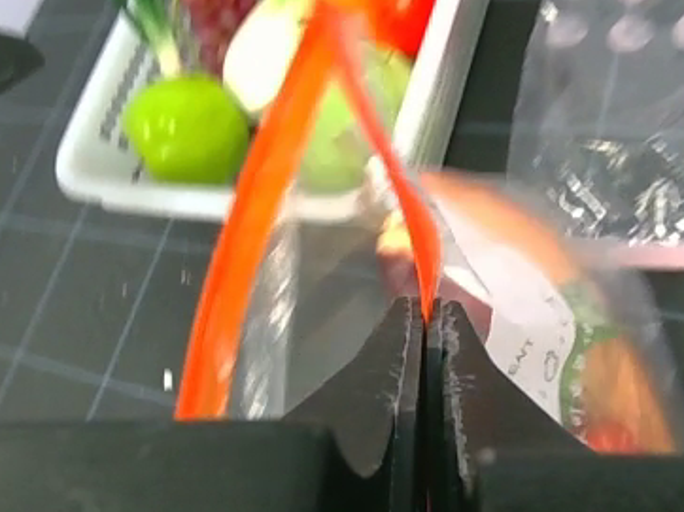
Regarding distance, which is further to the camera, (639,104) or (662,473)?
(639,104)

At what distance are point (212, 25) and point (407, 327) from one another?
45.0 cm

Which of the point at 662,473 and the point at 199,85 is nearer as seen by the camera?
the point at 662,473

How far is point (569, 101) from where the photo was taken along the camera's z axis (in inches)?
17.01

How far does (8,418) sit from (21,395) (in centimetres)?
1.8

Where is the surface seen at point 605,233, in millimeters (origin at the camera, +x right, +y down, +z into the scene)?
(146, -13, 396)

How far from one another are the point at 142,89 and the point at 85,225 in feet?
0.509

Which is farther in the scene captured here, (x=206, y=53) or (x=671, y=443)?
(x=206, y=53)

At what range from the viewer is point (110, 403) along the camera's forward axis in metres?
0.546

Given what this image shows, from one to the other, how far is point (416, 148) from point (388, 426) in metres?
0.307

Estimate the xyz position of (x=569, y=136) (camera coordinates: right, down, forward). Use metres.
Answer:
(0.135, -0.071, 0.424)

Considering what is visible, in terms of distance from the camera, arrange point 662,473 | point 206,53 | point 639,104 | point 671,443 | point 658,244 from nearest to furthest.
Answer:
point 662,473, point 671,443, point 658,244, point 639,104, point 206,53

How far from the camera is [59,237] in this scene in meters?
0.650

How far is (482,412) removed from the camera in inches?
3.49

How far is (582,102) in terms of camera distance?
0.428m

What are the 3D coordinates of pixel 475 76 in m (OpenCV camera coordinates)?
(0.090, -0.122, 0.490)

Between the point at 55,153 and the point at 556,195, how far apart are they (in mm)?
478

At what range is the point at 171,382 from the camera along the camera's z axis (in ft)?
1.717

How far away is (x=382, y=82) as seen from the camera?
0.405 m

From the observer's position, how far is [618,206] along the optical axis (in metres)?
0.396

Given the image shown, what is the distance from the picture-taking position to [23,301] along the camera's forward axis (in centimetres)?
64.0

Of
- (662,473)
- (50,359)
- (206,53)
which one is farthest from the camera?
(50,359)
